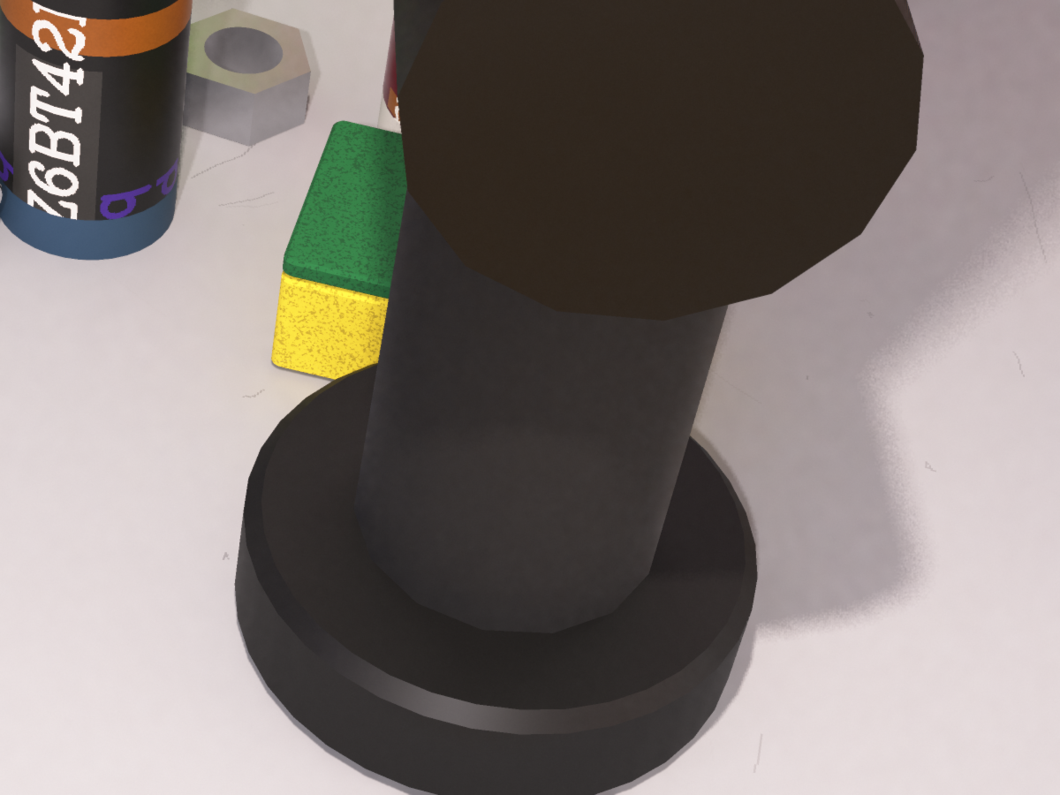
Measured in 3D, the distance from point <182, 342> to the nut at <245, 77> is 4.0 inches.
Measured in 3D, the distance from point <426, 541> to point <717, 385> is 6.5 inches.
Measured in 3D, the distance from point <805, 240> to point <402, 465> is 5.0 inches.
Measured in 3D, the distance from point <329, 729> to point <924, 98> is 14.2 inches.
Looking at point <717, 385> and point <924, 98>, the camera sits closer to point <717, 385>.
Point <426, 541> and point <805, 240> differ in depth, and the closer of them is point <805, 240>.
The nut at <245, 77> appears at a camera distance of 28.8 inches.
